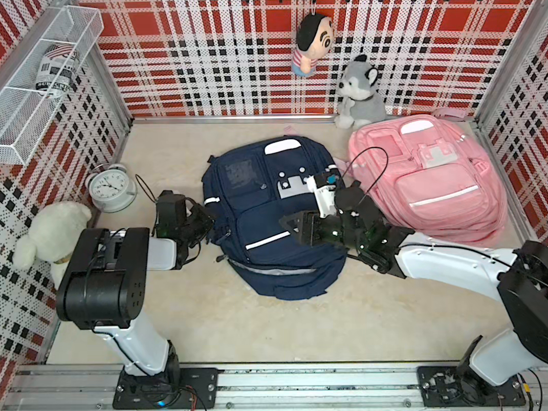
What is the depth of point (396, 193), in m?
0.992
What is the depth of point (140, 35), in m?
1.044
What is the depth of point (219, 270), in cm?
90.8
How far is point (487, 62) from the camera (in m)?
1.118
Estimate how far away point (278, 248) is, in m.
0.910
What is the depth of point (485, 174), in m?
1.048
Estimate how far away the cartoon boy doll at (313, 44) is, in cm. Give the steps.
True size ≈ 15.4 cm
Opposite edges: (309, 75), (317, 14)
Size in the image = sqrt((317 - 309)^2 + (75 - 14)^2) = 62 px
Focal length ≈ 370 px
Distance = focal length * true size / size in the image = 370 * 15.4 / 62 = 91.9 cm
